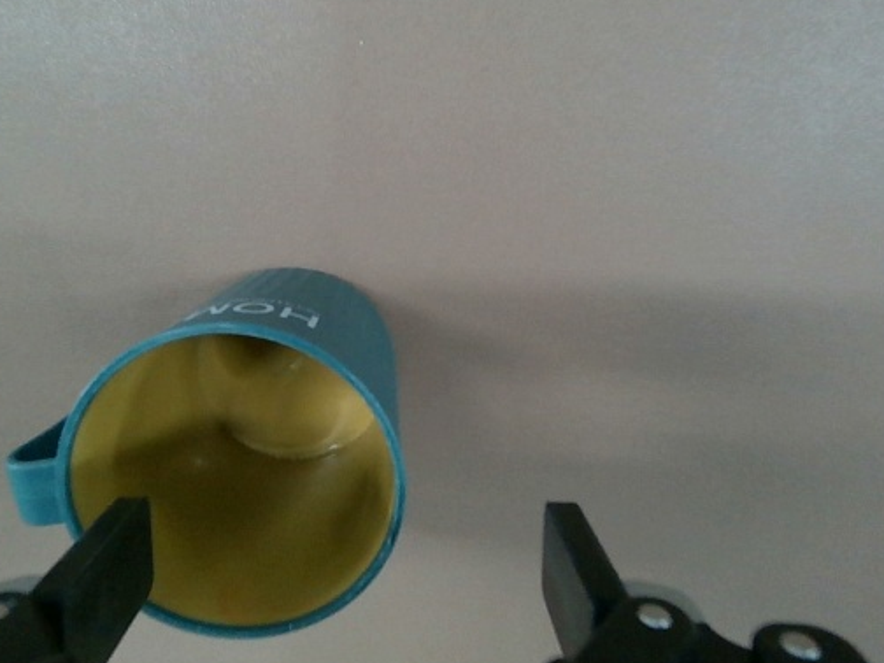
Would a stick that only spans the distance from the camera to the cup be long enough to touch the handle from the camera? Yes.
Comparing closeness to the camera, which of these claims is accurate: the cup is nearer or the handle is nearer? The handle is nearer.
Suppose the handle gets towed away from the cup. Which side of the handle is at the back, left or right? Right.
To centre the cup in the photo, should the cup be slid left or right, as seen from the camera? Right.
If the gripper closed right now aiming at the handle, on which side of the handle, from the camera's view, would the gripper close, left or right? Right.
